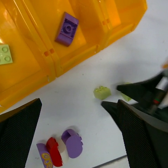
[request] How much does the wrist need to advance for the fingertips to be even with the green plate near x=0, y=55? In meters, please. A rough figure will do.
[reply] roughly 0.10 m
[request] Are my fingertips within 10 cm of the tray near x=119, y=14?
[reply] nope
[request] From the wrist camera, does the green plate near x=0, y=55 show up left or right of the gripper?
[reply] left
